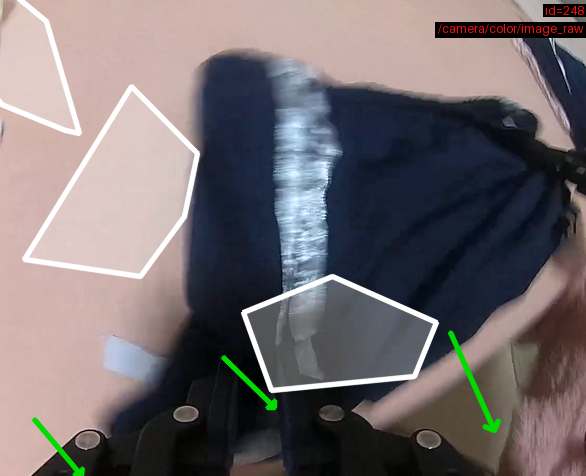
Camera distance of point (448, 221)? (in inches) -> 6.1 inches
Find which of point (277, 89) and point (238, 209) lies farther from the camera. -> Point (277, 89)
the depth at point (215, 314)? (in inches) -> 4.7 inches
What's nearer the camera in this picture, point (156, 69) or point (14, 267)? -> Point (14, 267)
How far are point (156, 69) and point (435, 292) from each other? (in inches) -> 7.9 inches
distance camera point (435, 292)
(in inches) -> 5.6 inches
